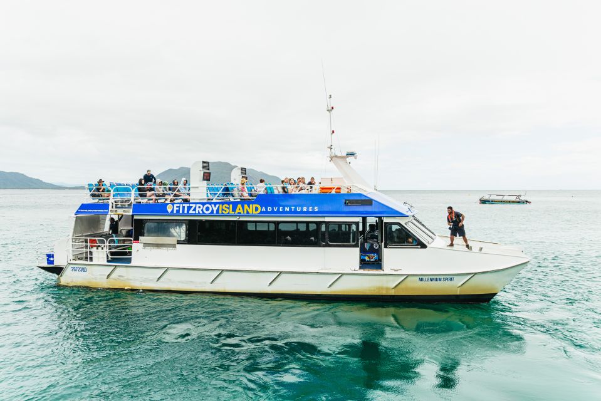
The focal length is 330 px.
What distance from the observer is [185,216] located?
10.7m

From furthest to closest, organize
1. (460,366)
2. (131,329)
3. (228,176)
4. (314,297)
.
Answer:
(228,176) > (314,297) > (131,329) > (460,366)

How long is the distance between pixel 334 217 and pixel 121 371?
6.48 m

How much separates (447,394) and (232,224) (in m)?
7.19

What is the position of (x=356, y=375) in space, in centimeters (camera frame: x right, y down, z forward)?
(113, 356, 662)

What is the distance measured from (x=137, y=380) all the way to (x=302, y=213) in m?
5.79

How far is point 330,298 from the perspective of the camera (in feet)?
32.9

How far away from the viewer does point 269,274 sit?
9977 mm

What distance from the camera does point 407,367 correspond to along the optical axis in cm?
691

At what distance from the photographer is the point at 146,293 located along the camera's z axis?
10789 mm

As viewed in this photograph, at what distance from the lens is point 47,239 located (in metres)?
27.4

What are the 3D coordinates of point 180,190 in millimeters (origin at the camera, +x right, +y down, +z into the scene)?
(-4273, -367, 11570)

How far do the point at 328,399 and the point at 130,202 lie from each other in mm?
9098

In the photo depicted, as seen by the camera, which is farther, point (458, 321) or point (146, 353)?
point (458, 321)

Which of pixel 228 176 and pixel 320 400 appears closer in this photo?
pixel 320 400

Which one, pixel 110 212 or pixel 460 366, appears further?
pixel 110 212

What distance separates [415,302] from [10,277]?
16.5 metres

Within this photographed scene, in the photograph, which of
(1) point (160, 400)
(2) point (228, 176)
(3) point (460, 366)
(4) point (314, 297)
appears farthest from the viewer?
(2) point (228, 176)

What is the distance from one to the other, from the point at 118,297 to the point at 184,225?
3.11 m

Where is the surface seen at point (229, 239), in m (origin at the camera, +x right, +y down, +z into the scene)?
(-2.29, 1.26, 10.46)

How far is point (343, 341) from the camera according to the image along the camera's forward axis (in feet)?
26.0

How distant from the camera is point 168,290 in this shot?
10.6m

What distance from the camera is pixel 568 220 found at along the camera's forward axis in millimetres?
44969
